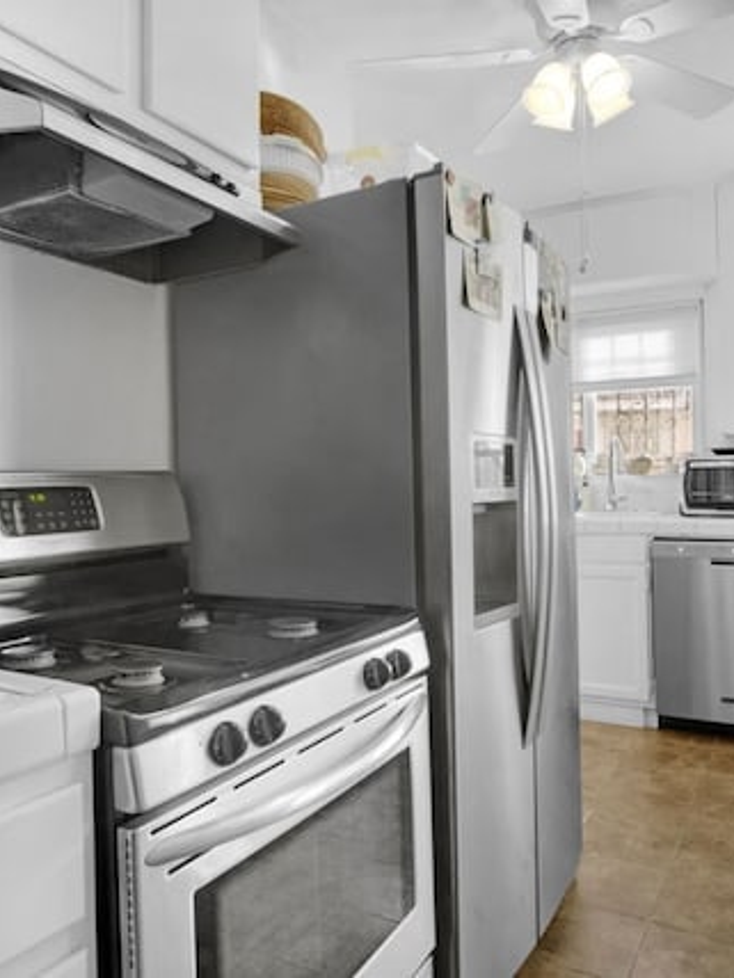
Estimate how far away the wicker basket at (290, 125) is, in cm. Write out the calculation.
Edge pixels: (260, 92), (324, 160)
Real span ≈ 22.5 cm
Apparent span = √((324 - 260)² + (160 - 92)²) = 93 px
Focal length ≈ 830 px
Distance = focal length · real span / apparent span = 830 · 22.5 / 93 = 200.8 cm
